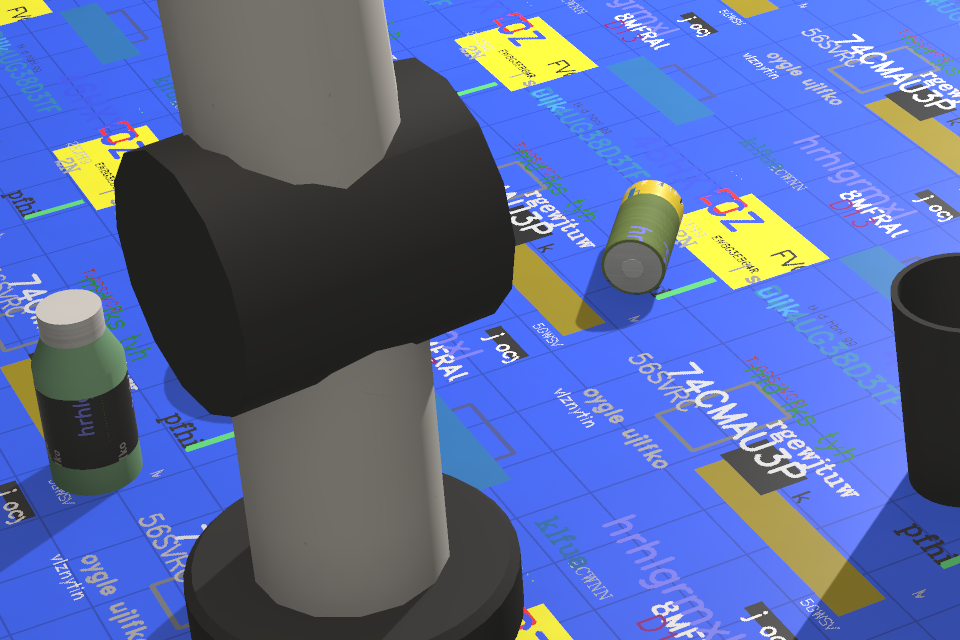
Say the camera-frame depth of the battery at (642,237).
1.34 m.

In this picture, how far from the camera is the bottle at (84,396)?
1.21 m.

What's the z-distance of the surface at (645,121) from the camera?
1.51 m.

